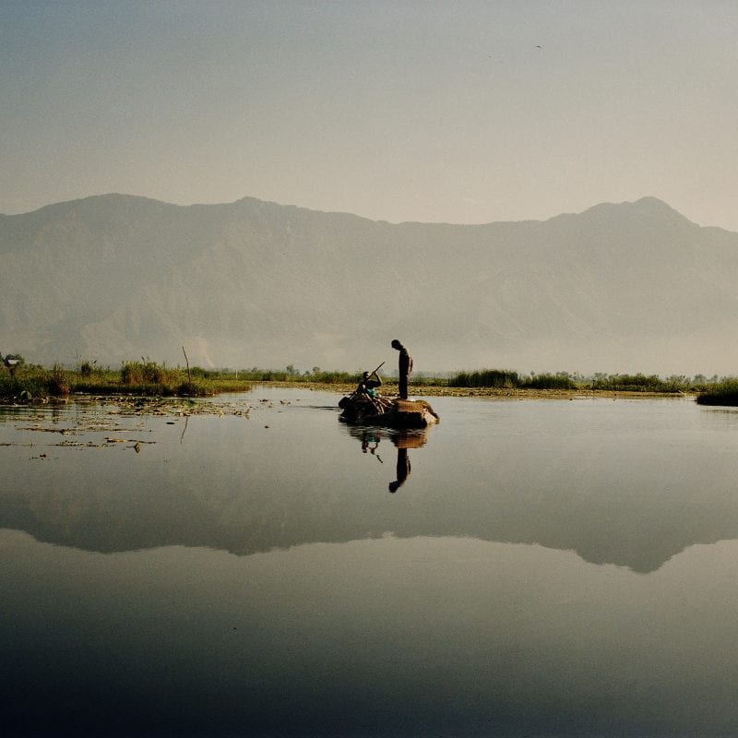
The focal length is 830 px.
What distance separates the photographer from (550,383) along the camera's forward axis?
5819 centimetres

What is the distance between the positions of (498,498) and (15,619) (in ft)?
26.9

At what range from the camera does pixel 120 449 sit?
18.0m

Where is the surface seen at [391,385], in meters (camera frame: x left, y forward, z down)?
(-1.55, 57.28, 1.11)

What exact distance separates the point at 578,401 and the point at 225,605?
39688 millimetres

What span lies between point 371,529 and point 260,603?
10.7 feet

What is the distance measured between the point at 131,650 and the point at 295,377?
6421 centimetres

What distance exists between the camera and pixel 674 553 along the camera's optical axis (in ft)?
32.8

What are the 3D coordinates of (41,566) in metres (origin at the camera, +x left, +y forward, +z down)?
(3.35, 8.52, 2.02)

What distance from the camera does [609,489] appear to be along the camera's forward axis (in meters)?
14.6

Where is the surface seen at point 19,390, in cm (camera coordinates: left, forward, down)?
(1415, 3381, 88)

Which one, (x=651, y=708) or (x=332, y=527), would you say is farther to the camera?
(x=332, y=527)

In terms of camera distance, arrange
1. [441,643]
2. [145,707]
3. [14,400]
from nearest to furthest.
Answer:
[145,707] → [441,643] → [14,400]

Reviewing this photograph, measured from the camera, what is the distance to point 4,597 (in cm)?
745

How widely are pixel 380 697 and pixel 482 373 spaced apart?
55454 mm

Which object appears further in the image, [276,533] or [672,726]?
[276,533]

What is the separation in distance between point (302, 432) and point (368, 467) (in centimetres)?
746

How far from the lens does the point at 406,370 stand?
83.0 feet

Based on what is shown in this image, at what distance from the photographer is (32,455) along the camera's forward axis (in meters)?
16.6

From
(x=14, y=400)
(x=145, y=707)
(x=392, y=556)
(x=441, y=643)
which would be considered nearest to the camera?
(x=145, y=707)

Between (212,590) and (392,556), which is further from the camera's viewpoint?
(392,556)

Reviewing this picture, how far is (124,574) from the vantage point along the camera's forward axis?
8.27 m

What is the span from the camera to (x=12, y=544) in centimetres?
945
